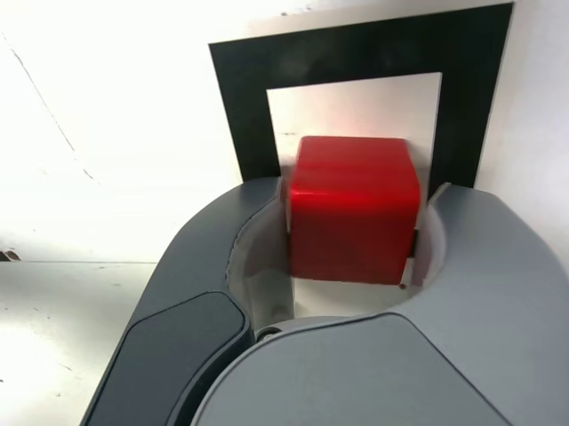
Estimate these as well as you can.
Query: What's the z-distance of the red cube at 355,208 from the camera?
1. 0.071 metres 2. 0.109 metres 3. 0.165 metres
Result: 2
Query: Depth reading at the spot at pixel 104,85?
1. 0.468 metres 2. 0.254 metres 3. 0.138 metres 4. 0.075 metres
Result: 3
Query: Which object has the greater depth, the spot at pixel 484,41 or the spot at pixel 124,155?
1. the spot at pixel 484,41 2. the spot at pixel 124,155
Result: 2
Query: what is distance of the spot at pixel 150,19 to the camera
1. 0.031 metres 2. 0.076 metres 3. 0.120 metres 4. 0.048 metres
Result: 3
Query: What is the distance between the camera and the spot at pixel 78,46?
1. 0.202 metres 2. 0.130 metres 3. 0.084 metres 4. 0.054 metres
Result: 2
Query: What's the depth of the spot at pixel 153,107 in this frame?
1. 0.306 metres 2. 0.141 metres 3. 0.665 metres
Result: 2
